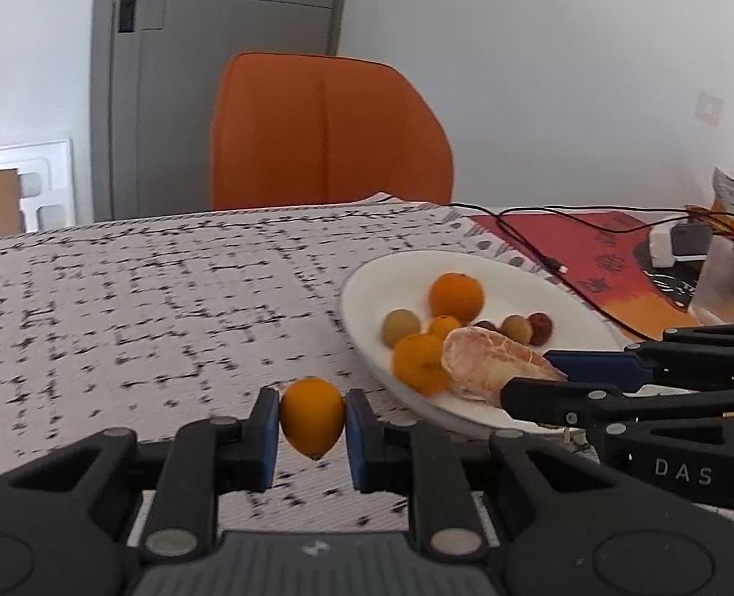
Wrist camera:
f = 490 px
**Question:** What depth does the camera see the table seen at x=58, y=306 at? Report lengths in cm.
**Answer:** 30.0 centimeters

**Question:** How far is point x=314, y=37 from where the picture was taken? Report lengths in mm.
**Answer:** 1588 millimeters

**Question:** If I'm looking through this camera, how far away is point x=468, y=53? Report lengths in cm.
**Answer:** 114.8 centimeters

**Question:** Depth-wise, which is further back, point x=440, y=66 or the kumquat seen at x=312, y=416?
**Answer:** point x=440, y=66

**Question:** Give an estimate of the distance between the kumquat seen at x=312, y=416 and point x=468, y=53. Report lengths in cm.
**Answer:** 125.0 centimeters

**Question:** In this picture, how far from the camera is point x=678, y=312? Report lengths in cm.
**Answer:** 50.0 centimeters

